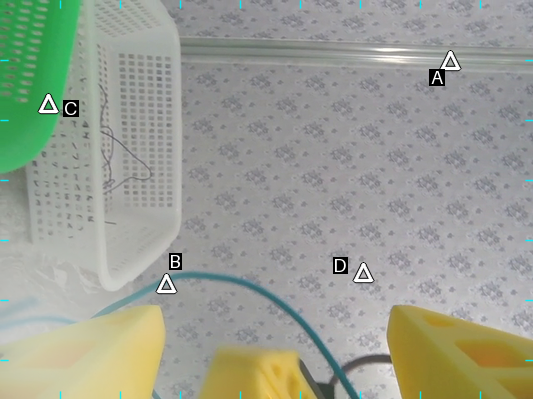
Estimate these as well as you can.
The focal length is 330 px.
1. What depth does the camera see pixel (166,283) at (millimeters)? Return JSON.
{"value_mm": 704}
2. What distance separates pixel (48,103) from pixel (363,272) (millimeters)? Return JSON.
{"value_mm": 638}
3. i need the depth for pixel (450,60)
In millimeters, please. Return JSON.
{"value_mm": 758}
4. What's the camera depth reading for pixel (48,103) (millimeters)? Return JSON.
{"value_mm": 251}
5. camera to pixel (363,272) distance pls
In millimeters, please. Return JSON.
{"value_mm": 712}
